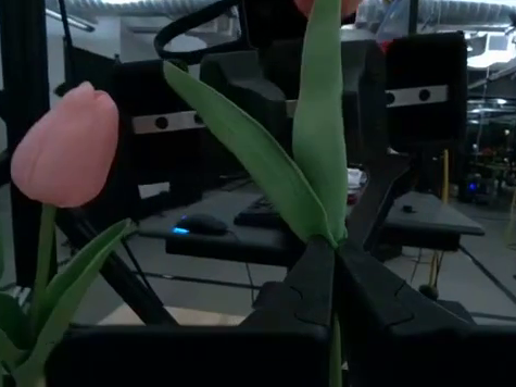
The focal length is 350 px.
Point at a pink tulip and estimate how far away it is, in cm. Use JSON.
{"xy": [66, 148], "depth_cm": 12.9}
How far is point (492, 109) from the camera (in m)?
4.782
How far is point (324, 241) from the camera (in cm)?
10.2
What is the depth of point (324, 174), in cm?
11.8
